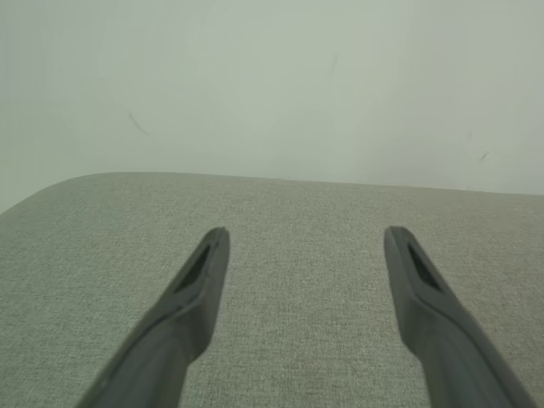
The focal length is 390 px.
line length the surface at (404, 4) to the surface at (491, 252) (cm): 37
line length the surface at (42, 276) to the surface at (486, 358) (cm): 31
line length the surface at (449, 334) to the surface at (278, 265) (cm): 23
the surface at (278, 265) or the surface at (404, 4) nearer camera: surface at (278, 265)
